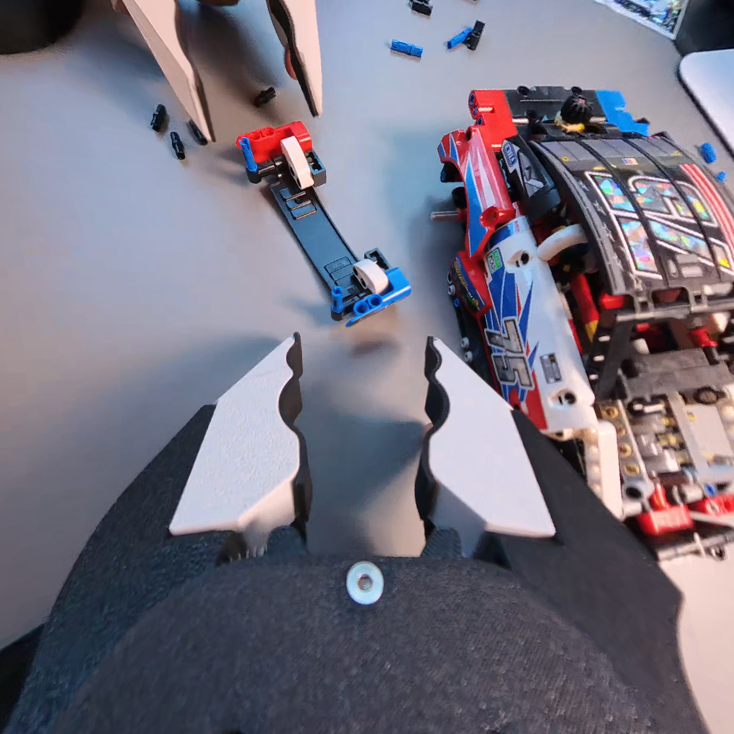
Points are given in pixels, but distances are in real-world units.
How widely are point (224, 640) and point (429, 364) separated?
104 mm

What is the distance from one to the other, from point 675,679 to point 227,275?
0.199m

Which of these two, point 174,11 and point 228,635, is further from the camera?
point 174,11

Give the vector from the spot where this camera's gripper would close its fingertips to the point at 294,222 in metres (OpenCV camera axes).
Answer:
(-0.042, -0.070, 0.027)

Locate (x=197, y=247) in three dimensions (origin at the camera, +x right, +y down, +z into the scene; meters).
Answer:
(-0.095, -0.067, 0.172)

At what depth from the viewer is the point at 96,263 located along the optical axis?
16.3cm

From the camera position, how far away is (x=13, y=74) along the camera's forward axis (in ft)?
0.614

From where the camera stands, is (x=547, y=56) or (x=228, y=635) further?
(x=547, y=56)

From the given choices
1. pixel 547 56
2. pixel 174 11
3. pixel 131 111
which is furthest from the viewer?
pixel 547 56

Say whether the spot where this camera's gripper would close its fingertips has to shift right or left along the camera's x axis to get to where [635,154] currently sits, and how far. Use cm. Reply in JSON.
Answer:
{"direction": "right", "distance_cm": 11.9}

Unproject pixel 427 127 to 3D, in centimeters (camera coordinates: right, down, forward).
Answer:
(4.2, -16.7, 21.4)

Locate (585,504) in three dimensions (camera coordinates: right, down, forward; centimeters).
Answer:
(4.6, 2.9, 6.5)

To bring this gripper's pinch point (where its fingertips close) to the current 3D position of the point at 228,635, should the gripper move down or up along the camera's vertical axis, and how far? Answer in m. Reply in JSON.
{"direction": "down", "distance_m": 0.053}

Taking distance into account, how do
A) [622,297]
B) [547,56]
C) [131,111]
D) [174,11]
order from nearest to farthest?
[622,297]
[174,11]
[131,111]
[547,56]

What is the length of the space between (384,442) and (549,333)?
0.090 m

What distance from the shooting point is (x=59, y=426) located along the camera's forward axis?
14.2 cm

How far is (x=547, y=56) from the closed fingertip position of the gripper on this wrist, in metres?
0.293

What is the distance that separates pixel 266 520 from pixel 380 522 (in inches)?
3.72

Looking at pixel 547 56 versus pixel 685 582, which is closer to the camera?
pixel 685 582

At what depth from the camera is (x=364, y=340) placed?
169 millimetres

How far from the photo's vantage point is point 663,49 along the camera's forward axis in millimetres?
267

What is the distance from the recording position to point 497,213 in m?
0.143

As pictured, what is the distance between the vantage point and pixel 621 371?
122mm

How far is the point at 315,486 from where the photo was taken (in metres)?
0.147

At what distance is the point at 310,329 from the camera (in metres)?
0.167

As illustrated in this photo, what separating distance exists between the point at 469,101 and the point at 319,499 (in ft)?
0.720

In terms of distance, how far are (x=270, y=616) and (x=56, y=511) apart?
15.1 cm
